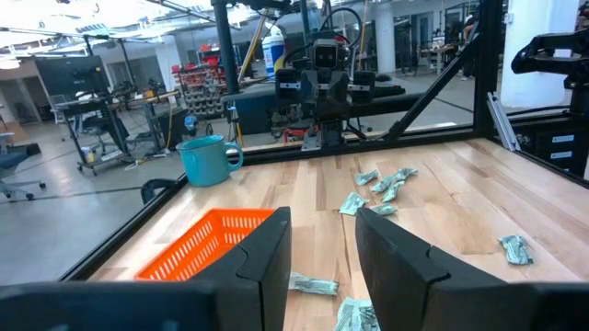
Would a 16 centimetres advance of the TCP along its approach vector fall short of the bright orange-red slotted plastic tray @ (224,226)? (yes/no) -> Yes
Does the end effector need a leftward or rightward shift to align with the bright orange-red slotted plastic tray? -> Left
What vertical correction in the tool frame aligns the tool tip with the bright orange-red slotted plastic tray? Round it. Say it as you would aloud. -> Down thirteen centimetres
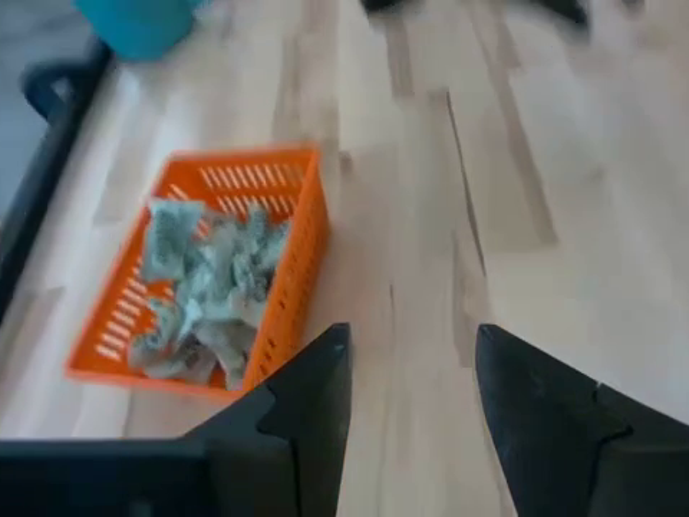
Would a 8 centimetres advance of the TCP along its approach vector fall short of the basket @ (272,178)? (yes/no) -> Yes
Does the end effector need a leftward or rightward shift to align with the basket? -> Left
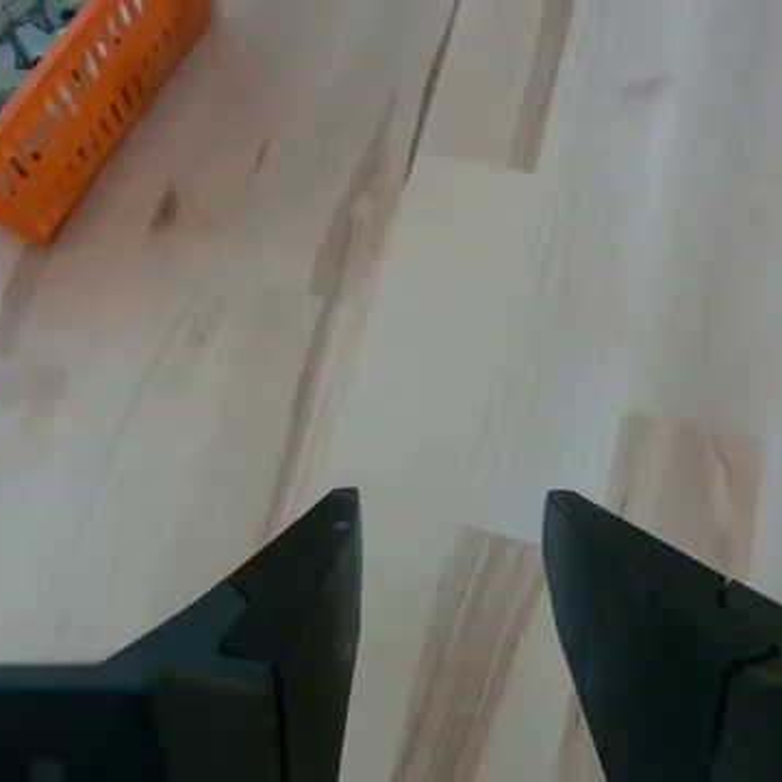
Would a 30 centimetres advance of the TCP along its approach vector fall short of the basket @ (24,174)? (yes/no) -> No
Does the end effector need a leftward or rightward shift to align with the basket? -> Left
